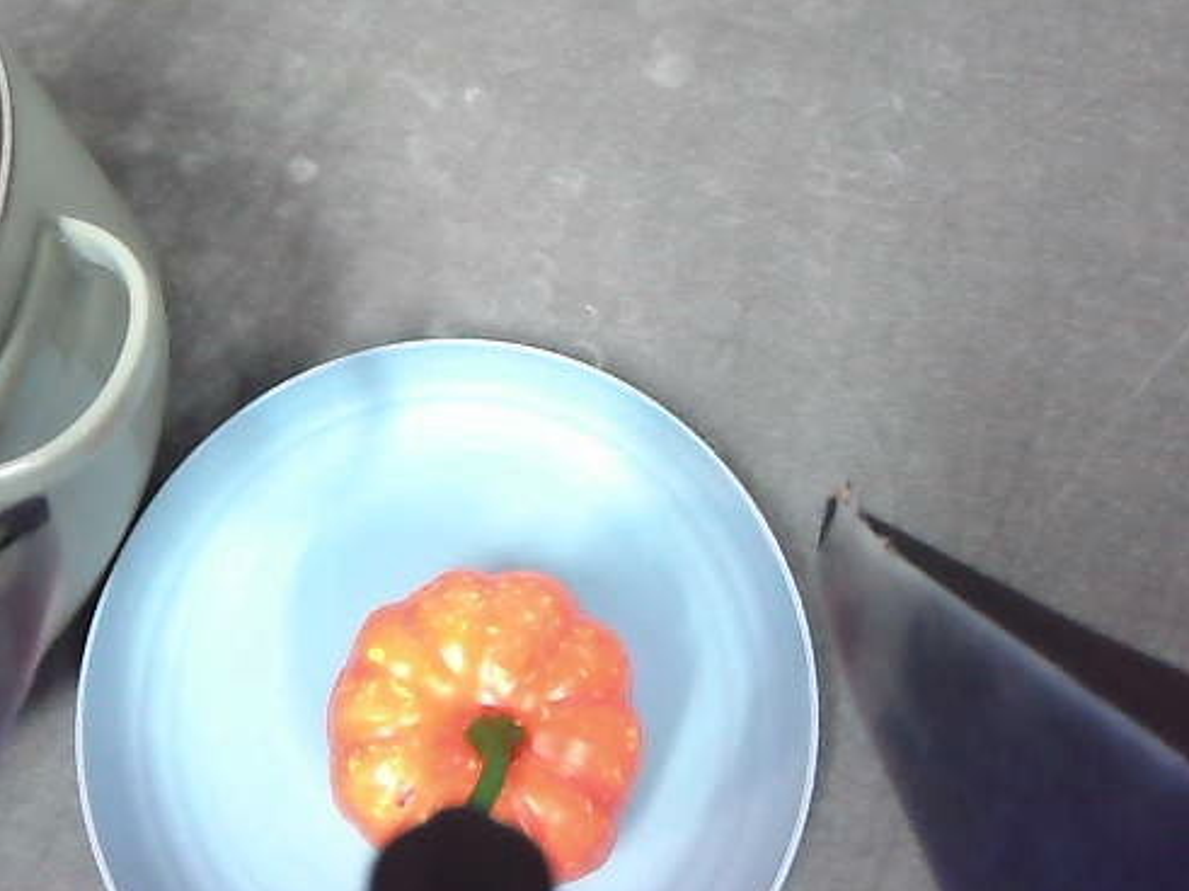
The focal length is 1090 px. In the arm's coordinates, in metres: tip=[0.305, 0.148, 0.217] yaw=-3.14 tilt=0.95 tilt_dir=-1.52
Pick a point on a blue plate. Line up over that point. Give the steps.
Blue plate: at (405, 463)
Spot straight below the gripper: (478, 759)
Offset right in the image ≈ -0.024 m
Offset up in the image ≈ 0.099 m
Image right, in the arm's axes = (cos(yaw), sin(yaw)) = (cos(-3.14), sin(-3.14)) = (-1.000, -0.002)
Image up, in the arm's axes = (-sin(yaw), cos(yaw)) = (0.002, -1.000)
Move = offset right × image right + offset up × image up = -0.024 × (-1.000, -0.002) + 0.099 × (0.002, -1.000) = (0.024, -0.099) m
New position = tip + move = (0.305, 0.148) + (0.024, -0.099) = (0.329, 0.049) m
Distance to move = √(0.024² + (-0.099)²) = 0.102 m
Already lined up (within 0.02 m)? 0.102 ≥ 0.02, so no
